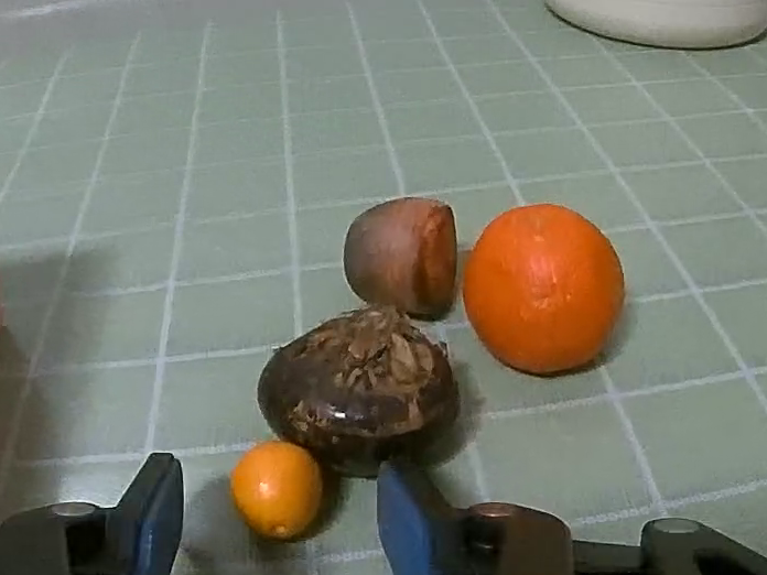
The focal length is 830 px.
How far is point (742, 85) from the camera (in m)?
0.30
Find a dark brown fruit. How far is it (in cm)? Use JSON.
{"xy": [363, 388], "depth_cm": 16.5}
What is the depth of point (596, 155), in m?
0.27
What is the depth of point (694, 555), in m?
0.08
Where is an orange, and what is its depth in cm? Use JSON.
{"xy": [540, 273], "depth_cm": 17.6}
